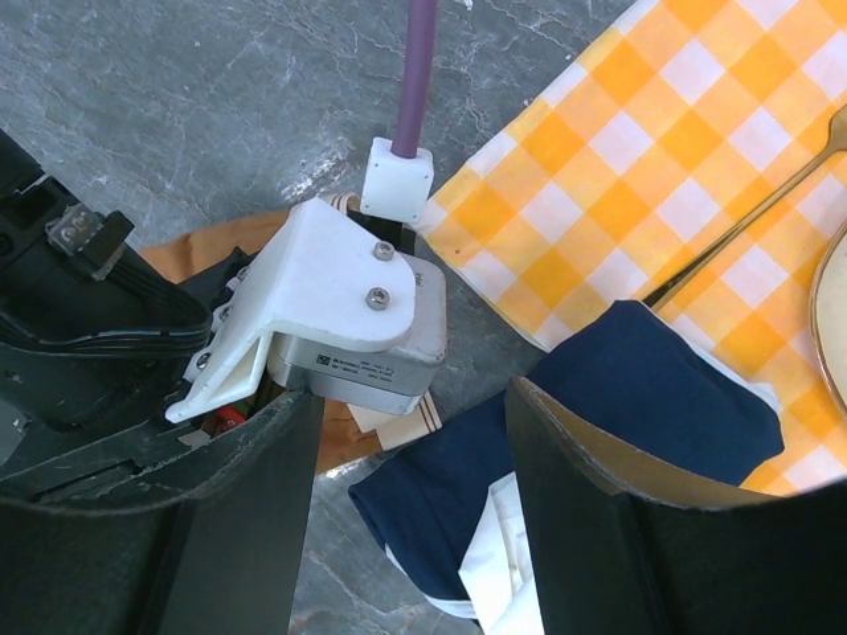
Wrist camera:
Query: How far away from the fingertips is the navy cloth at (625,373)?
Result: ~0.144m
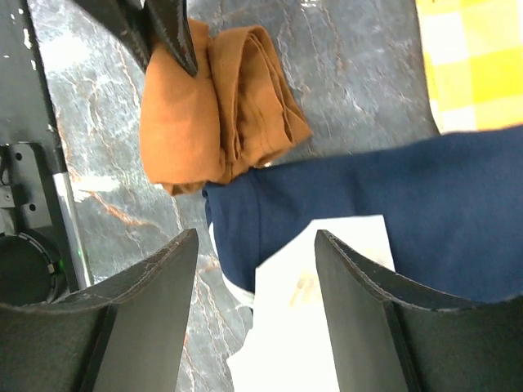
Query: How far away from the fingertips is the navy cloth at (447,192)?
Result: ~0.104m
